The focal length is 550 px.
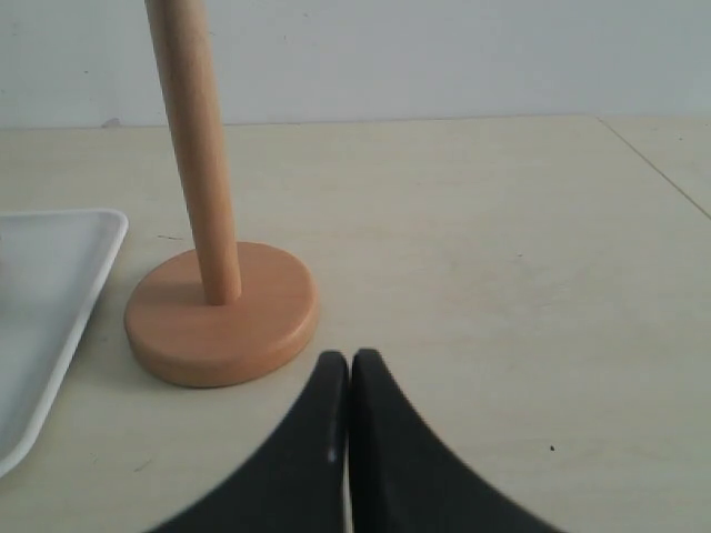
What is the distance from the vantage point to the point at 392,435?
8.3 centimetres

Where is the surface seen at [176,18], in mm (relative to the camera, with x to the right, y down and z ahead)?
(-80, -102, 249)

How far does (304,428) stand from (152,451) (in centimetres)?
25.2

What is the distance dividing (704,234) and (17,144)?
2.300ft

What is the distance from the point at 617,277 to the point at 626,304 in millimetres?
33

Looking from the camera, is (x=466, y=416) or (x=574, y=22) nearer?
(x=466, y=416)

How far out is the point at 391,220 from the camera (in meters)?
0.490

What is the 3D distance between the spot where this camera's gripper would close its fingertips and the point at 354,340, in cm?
24.9

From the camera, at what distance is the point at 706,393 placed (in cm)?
33.0

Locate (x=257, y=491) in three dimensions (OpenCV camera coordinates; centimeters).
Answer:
(-1.2, 3.0, 6.7)

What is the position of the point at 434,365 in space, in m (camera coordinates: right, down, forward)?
(0.051, 0.077, 0.348)

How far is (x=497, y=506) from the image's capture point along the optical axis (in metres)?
0.065

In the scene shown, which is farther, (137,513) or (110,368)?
(110,368)

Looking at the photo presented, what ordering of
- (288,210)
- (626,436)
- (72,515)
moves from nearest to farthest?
1. (72,515)
2. (626,436)
3. (288,210)

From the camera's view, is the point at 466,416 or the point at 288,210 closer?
the point at 466,416

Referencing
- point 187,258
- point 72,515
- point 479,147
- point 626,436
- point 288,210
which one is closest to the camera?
point 72,515

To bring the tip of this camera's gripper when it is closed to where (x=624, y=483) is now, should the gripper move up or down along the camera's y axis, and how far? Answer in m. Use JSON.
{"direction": "down", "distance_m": 0.090}

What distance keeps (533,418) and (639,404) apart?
0.212 ft

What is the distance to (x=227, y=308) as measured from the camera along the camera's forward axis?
0.359m

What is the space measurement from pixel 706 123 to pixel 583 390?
49.5 centimetres

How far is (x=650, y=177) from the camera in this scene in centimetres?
55.4

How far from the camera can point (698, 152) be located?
59.8 centimetres

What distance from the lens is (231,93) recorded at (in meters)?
0.642

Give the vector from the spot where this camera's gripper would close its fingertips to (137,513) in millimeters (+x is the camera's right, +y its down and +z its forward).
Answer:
(-106, 100, 151)

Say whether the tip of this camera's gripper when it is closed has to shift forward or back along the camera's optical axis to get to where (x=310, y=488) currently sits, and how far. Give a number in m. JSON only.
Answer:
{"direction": "back", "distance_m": 0.052}

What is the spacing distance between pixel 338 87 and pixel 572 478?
49.0 cm

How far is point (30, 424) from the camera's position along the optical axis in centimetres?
30.1
